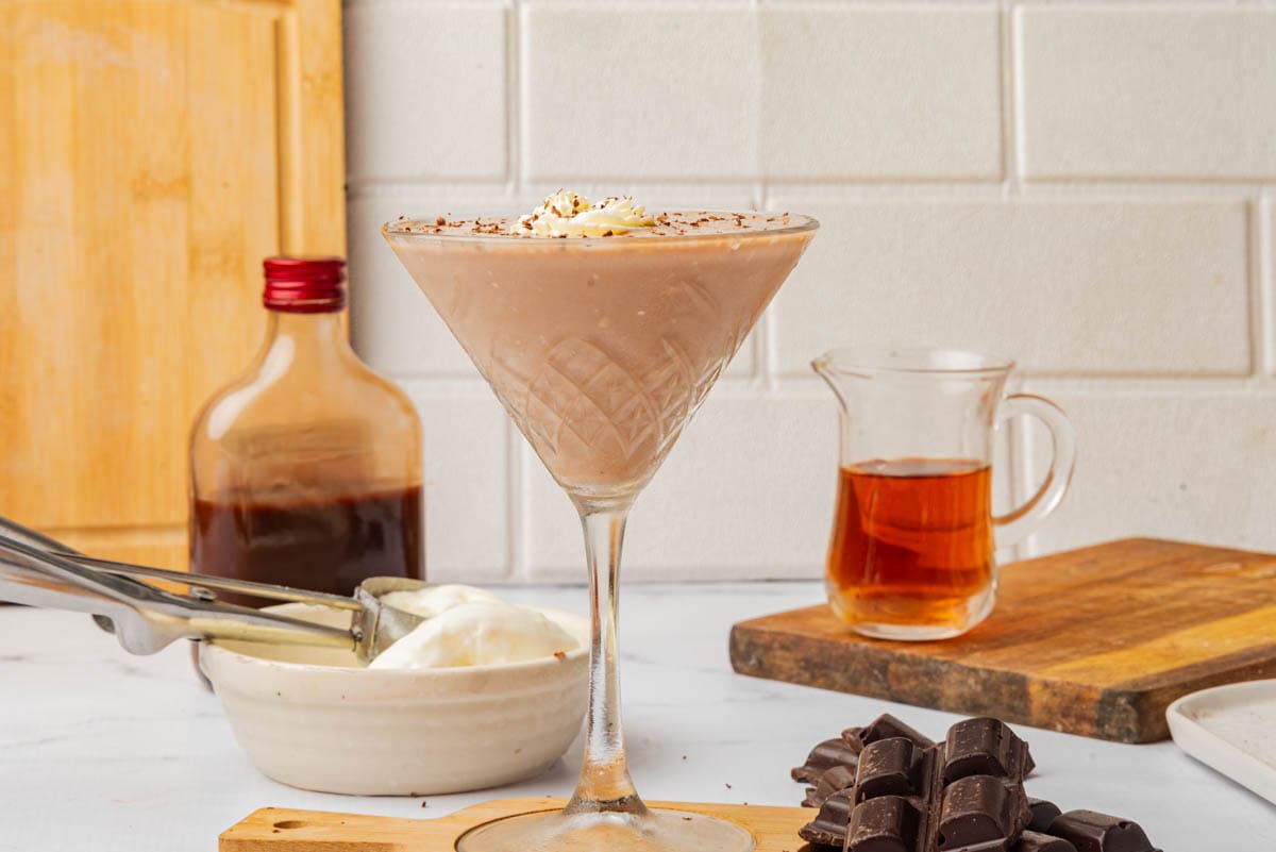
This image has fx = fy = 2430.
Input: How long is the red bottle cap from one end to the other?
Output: 1.1 in.
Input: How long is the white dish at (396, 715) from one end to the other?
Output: 4.1 in.
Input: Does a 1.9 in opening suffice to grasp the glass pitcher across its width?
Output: No.
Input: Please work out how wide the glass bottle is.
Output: 3.1 in.
